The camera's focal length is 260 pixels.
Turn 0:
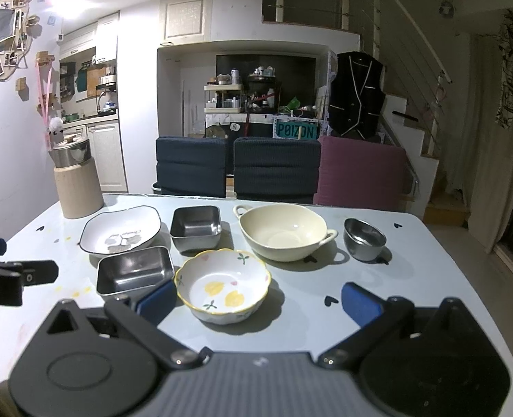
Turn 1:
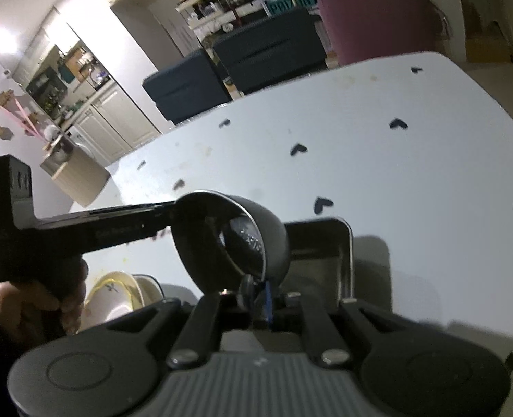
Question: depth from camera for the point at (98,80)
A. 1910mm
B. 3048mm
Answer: A

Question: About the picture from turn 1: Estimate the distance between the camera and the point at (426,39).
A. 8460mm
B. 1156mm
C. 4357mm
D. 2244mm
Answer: B

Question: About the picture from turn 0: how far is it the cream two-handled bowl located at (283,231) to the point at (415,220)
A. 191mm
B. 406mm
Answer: B

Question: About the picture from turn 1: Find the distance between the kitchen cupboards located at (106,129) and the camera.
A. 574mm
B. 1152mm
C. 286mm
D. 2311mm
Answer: D

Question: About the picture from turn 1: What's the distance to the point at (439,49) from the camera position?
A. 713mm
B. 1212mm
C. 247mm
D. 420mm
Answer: B

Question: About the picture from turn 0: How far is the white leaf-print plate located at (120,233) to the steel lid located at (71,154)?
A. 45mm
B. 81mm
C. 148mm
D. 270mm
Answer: D

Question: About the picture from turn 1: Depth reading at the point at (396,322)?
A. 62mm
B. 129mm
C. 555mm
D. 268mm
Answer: A

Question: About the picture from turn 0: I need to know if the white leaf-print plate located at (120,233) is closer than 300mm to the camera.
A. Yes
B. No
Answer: B

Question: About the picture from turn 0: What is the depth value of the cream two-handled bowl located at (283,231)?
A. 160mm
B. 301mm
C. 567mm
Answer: C

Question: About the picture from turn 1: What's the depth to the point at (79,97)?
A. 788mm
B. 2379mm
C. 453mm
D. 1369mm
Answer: B

